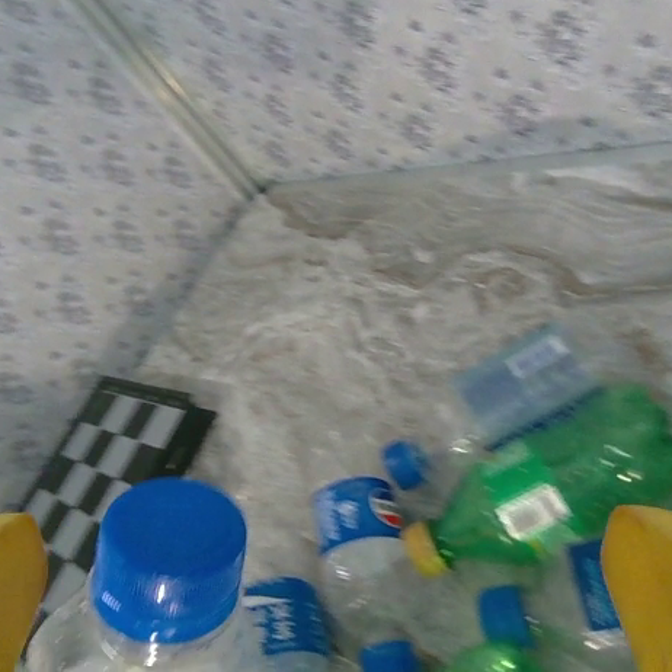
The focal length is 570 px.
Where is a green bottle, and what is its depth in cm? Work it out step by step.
Location: (544, 493)
Edge pixels: (417, 568), (667, 425)
Size in pixels = √((667 − 417)² + (568 − 425)²) = 288 px
True size ≈ 15.4 cm
Depth = focal length × true size / size in pixels = 570 × 15.4 / 288 = 30.5 cm
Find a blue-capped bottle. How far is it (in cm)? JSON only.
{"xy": [157, 607], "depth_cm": 10.4}
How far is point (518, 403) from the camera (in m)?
0.331
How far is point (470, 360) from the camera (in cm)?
43.8
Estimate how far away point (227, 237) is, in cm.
79.3
